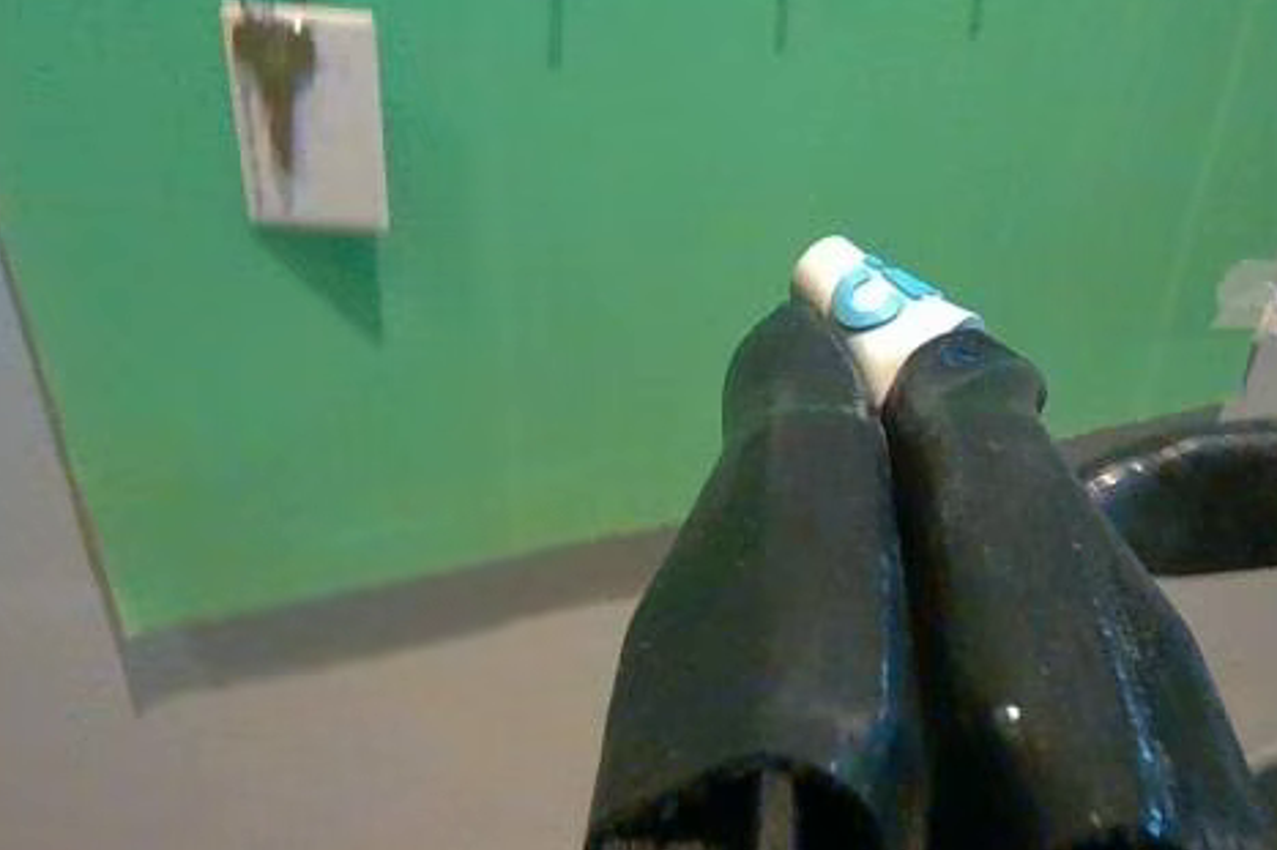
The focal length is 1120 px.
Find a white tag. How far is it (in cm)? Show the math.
Position in the image: (304, 116)
Endpoints: (233, 121), (380, 112)
Size in the image = √((380 - 233)² + (121 - 112)²) = 147 px
True size ≈ 4.8 cm
Distance = focal length · true size / size in the image = 1120 · 4.8 / 147 = 36.6 cm
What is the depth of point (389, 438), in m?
0.462
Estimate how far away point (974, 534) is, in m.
0.066
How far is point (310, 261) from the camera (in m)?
0.411
